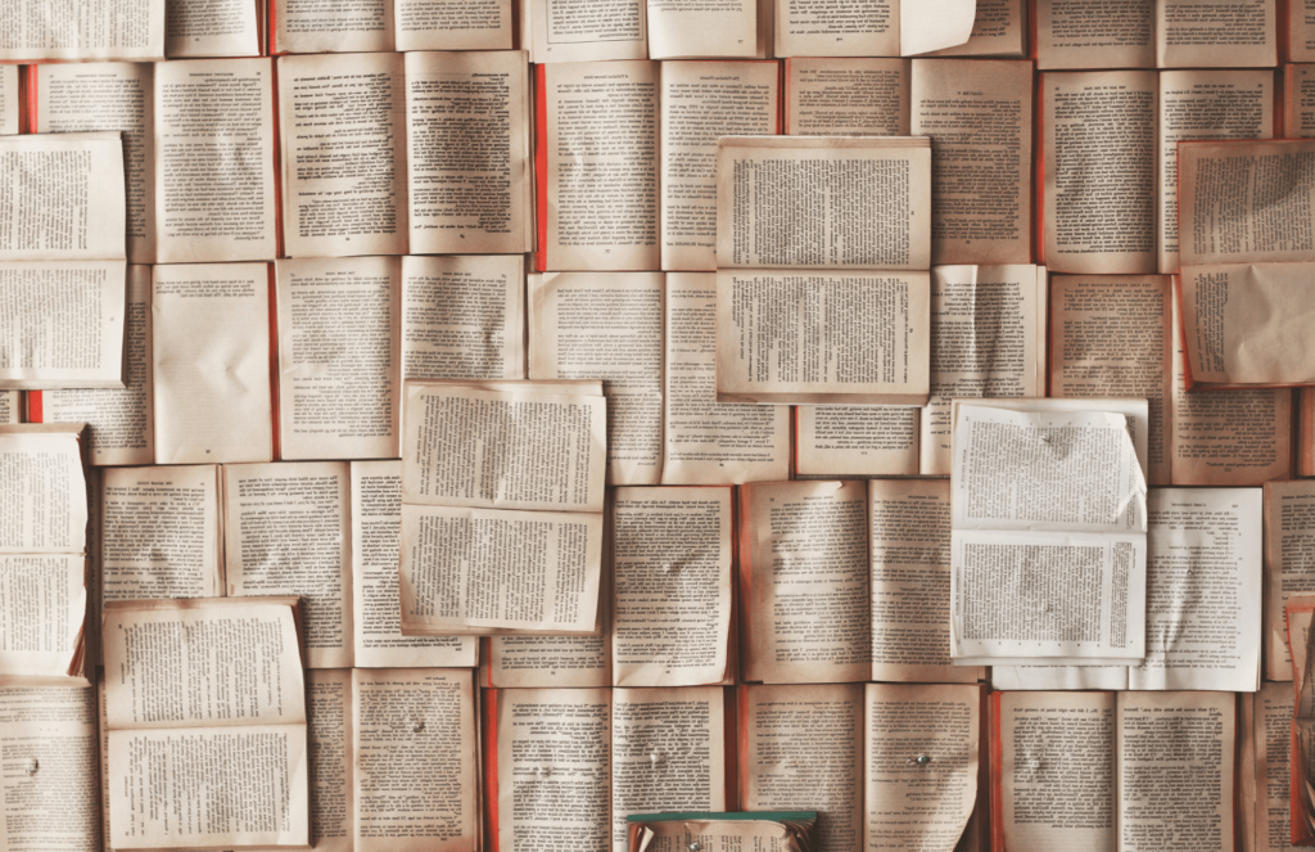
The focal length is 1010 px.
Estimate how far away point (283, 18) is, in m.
0.868
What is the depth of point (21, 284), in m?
0.871
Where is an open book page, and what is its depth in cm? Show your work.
Position in the image: (825, 202)
Endpoints: (717, 202), (930, 204)
Span in pixels = sqrt((930 - 717)**2 + (204 - 202)**2) = 213 px
Real span ~ 18.2 cm
Depth = focal length * real span / span in pixels = 1010 * 18.2 / 213 = 86.3 cm
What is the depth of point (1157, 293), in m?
0.871
